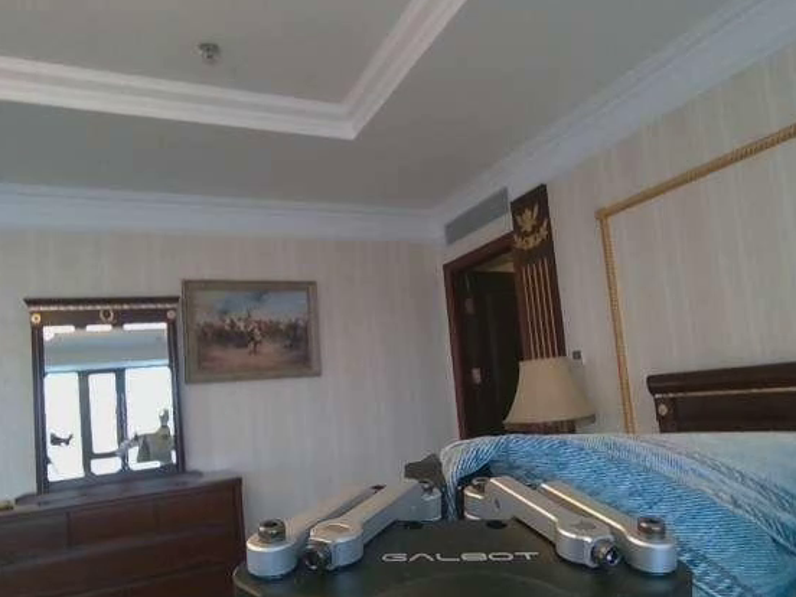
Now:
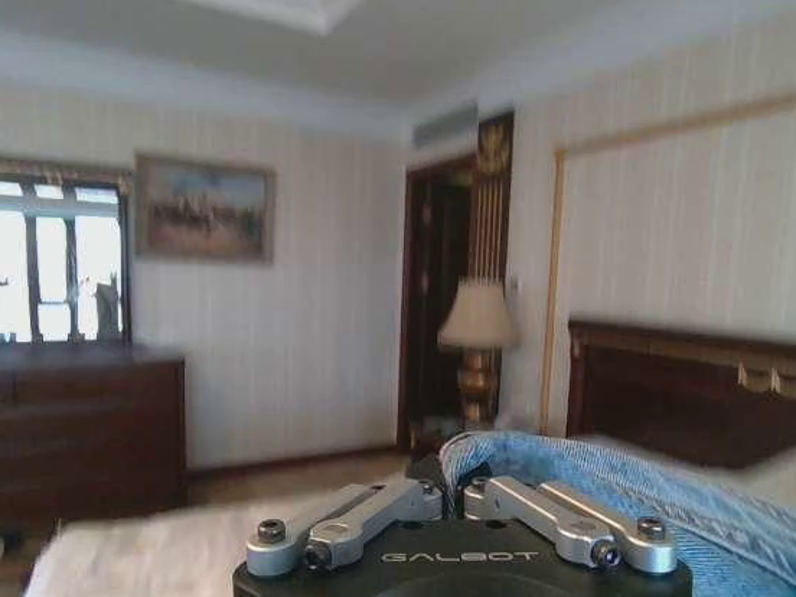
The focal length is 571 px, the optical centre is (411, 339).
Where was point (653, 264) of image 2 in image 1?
[732, 301]
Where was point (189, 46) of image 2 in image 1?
[228, 175]
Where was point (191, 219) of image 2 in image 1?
[237, 338]
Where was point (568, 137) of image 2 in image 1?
[608, 199]
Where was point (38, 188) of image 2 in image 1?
[90, 327]
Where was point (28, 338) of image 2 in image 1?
[82, 475]
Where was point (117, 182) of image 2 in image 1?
[165, 307]
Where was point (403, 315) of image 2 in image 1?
[459, 411]
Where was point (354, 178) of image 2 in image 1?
[392, 280]
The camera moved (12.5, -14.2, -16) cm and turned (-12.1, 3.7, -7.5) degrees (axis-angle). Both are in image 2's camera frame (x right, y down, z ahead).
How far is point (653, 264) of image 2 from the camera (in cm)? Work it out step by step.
Match in image 1: (732, 301)
Lens distortion: small
Corrected for the turn = (732, 301) rotated by (12.1, -3.7, 7.5) degrees = (703, 221)
Parallax in x = 703 - 653 = 50 px
Pixels from centre = 703 - 411 = 292 px
Depth = (focal length × move right - pixels from centre × move ahead) / parallax = (571 × 12.5 - 292 × (-16)) / 50 = (7137.5 - (-4672)) / 50 = 11809.5 / 50 = 236.2 cm
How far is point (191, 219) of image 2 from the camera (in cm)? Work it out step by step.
Match in image 1: (237, 338)
Lens distortion: small
Corrected for the turn = (237, 338) rotated by (12.1, -3.7, 7.5) degrees = (200, 188)
Parallax in y = 188 - 219 = -31 px
Pixels from centre = 188 - 339 = -151 px
Depth = (focal length × move down - pixels from centre × move ahead) / parallax = (571 × (-14.2) - (-151) × (-16)) / (-31) = (-8108.2 - 2416) / (-31) = -10524.2 / (-31) = 339.5 cm
